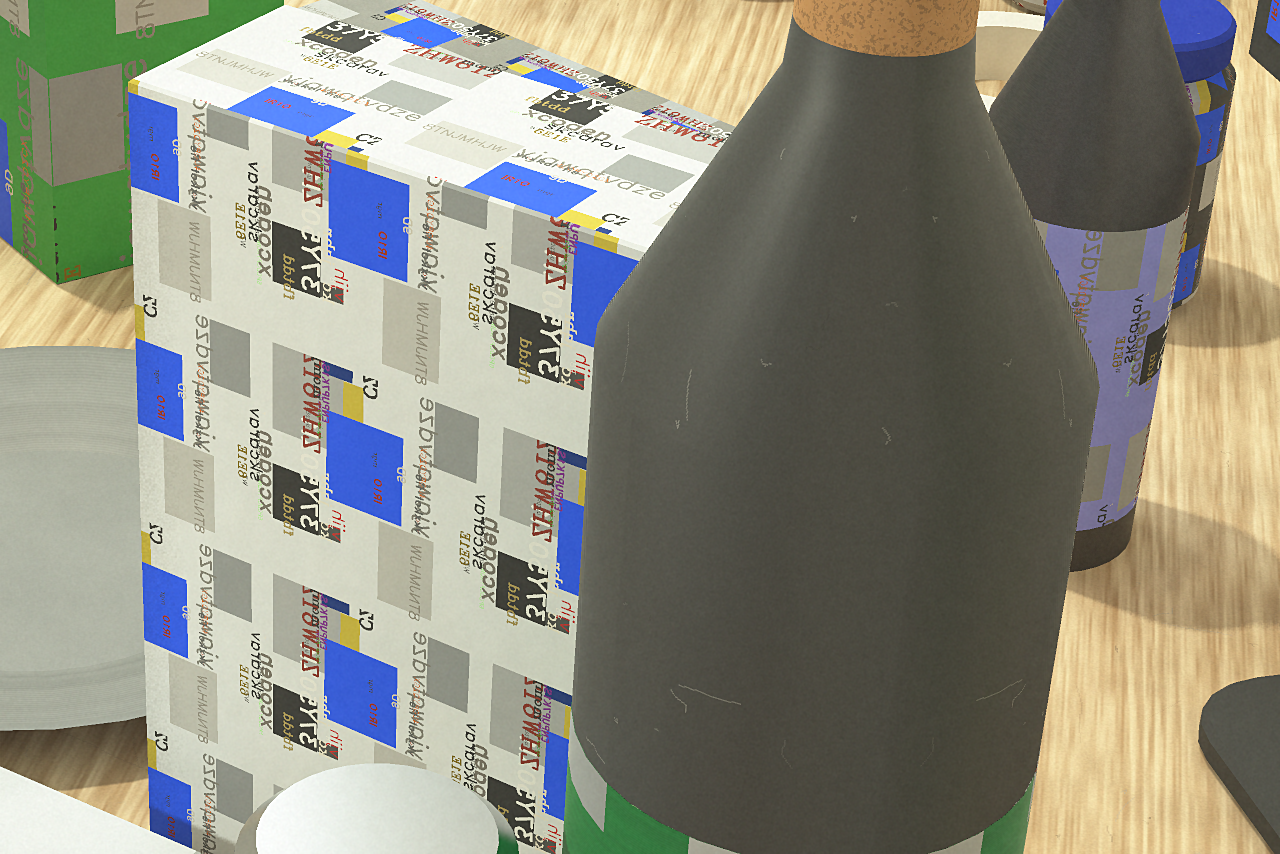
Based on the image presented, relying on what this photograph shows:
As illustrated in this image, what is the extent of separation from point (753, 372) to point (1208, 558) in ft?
1.487

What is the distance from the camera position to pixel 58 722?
75.3 cm

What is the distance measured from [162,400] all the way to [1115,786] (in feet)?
0.941

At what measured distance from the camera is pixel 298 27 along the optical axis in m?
0.663

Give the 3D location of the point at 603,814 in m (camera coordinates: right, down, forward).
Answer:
(-0.007, 0.070, 0.523)

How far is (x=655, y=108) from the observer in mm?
1056

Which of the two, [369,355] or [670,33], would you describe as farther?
[670,33]

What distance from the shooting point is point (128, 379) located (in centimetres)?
91.5

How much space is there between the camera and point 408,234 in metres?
0.608

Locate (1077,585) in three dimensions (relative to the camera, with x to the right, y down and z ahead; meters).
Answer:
(0.132, 0.048, 0.871)

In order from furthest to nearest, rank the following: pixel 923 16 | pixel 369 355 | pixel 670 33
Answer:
pixel 670 33
pixel 369 355
pixel 923 16

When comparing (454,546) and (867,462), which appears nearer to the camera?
(867,462)

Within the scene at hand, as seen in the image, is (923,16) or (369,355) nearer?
(923,16)

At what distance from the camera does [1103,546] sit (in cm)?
87.8

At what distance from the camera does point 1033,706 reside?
0.512m

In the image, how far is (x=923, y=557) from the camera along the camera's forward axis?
472 millimetres

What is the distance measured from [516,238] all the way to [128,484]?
0.320 m

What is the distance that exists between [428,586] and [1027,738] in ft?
0.585

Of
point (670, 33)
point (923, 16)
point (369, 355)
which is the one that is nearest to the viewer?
point (923, 16)

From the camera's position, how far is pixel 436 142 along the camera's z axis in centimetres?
61.4

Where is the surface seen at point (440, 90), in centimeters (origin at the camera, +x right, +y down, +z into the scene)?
(-4.4, -7.4, 63.7)

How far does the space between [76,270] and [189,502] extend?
0.338 m

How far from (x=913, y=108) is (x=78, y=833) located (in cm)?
33.1
